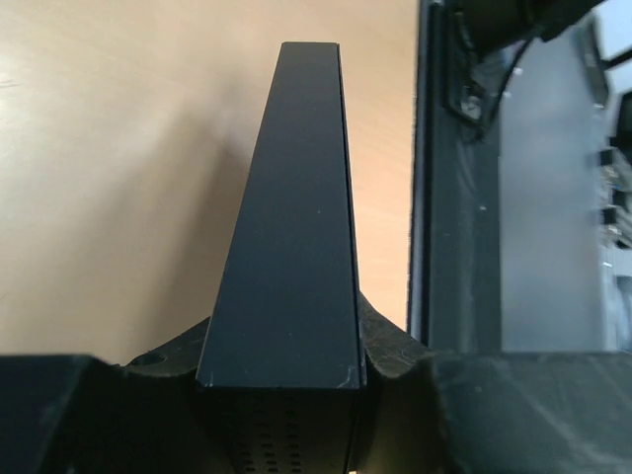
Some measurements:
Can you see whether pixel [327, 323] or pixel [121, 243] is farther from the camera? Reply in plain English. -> Pixel [121, 243] is more distant.
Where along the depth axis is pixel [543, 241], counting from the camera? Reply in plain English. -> I'd say 49.6 centimetres.
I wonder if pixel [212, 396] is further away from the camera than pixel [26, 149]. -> no
